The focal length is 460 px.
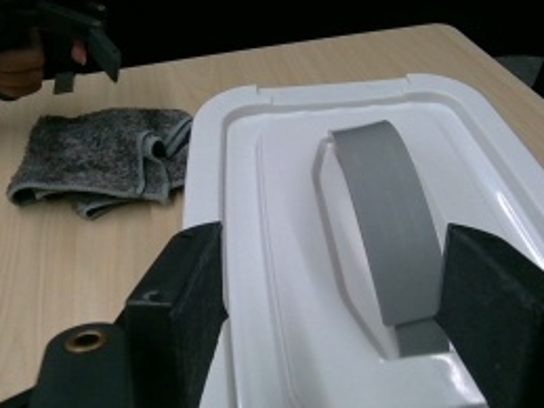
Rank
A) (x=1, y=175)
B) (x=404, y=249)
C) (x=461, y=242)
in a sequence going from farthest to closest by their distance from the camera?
(x=1, y=175)
(x=404, y=249)
(x=461, y=242)

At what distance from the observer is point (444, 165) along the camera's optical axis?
239 mm

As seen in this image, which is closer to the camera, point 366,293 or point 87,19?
point 366,293

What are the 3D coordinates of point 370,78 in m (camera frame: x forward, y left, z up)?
(0.544, -0.118, 0.148)

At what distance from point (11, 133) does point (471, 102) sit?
0.448 metres

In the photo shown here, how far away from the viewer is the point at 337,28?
1246 mm

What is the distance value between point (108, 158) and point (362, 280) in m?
0.291

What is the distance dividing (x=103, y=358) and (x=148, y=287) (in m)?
0.015

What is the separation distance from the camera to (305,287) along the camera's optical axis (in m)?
0.182

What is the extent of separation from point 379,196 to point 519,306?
8.9cm

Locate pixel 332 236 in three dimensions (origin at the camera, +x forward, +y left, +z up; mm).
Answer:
(196, -26, -14)

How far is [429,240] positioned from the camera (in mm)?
150

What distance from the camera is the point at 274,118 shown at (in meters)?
0.270

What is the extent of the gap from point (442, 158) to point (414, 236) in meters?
0.107

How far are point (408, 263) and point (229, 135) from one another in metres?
0.138

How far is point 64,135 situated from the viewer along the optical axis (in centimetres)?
41.2

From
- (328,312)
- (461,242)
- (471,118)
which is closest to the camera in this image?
(461,242)

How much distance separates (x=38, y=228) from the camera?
1.268ft

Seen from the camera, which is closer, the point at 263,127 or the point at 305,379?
the point at 305,379

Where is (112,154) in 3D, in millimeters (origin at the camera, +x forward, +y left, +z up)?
(400, 137, 42)

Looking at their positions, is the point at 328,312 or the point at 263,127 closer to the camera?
the point at 328,312

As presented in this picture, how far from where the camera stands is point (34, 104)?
526 millimetres

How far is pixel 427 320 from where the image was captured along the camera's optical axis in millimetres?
150
